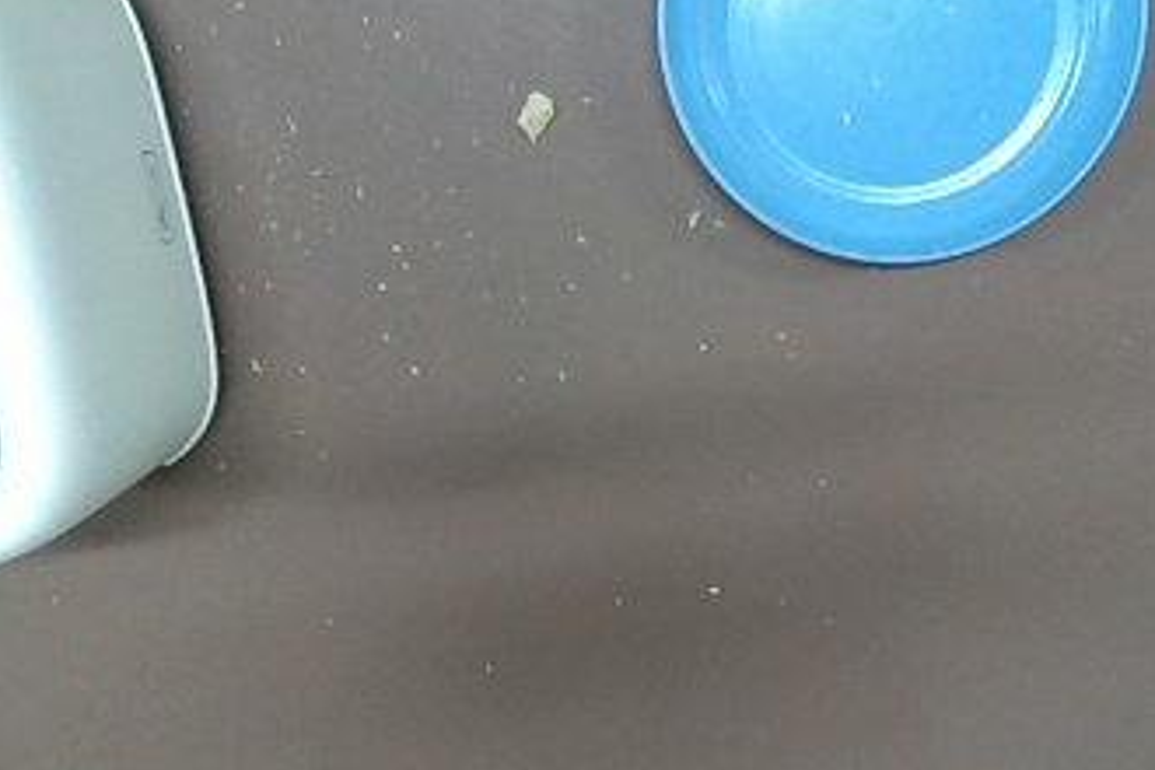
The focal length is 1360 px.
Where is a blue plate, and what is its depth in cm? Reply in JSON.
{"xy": [901, 12], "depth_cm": 56.5}
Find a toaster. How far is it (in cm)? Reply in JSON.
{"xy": [71, 173], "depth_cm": 47.2}
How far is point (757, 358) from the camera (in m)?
0.598
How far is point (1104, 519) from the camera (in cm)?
60.7
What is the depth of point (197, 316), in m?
0.571
